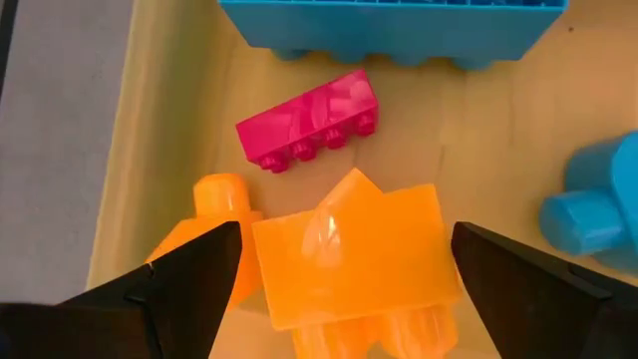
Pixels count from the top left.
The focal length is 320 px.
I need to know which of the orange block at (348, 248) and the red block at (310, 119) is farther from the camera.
The red block
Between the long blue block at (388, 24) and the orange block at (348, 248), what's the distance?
3.5 inches
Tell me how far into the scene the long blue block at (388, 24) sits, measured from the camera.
5.0 inches
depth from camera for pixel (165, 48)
5.7 inches
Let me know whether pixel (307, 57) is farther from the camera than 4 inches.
Yes
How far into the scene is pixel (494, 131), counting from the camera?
6.4 inches
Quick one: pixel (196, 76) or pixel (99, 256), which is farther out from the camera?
Pixel (196, 76)
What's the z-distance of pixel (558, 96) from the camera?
6.3 inches
